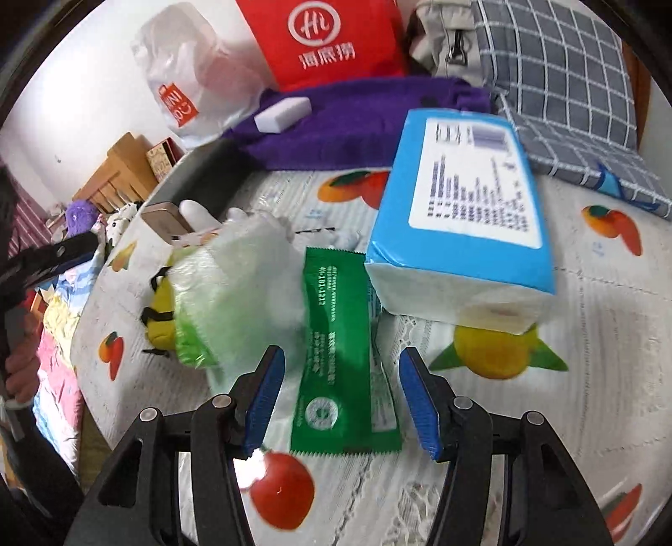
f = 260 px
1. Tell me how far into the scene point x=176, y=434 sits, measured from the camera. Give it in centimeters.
~5.9 centimeters
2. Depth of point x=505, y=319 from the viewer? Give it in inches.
~4.5 inches
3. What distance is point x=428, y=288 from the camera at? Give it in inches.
~4.4 inches
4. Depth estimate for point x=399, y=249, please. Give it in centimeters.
~10.8 centimeters
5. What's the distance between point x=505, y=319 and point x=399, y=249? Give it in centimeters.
~6.9 centimeters
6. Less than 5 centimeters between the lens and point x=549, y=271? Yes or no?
No
